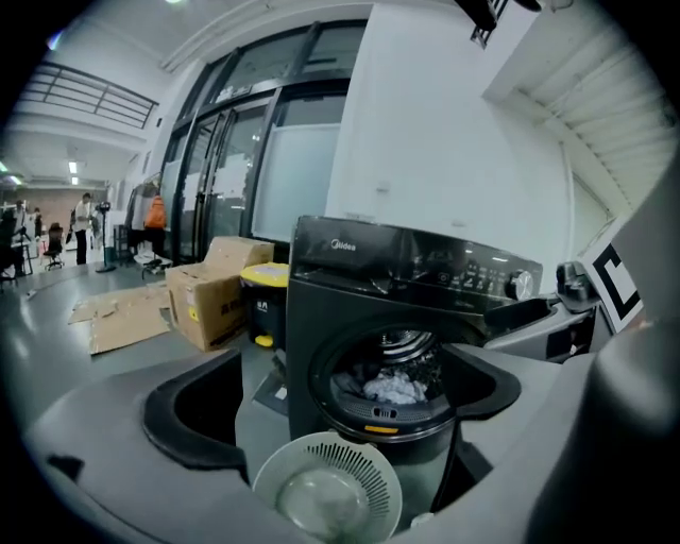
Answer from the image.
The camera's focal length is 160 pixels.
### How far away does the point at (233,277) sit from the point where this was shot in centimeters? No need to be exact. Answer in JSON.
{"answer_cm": 94}

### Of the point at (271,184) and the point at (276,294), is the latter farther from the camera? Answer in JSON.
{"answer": false}

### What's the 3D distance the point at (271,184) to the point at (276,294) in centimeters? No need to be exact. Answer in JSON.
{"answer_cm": 124}

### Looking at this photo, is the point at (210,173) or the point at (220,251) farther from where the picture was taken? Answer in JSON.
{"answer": "point at (210,173)"}

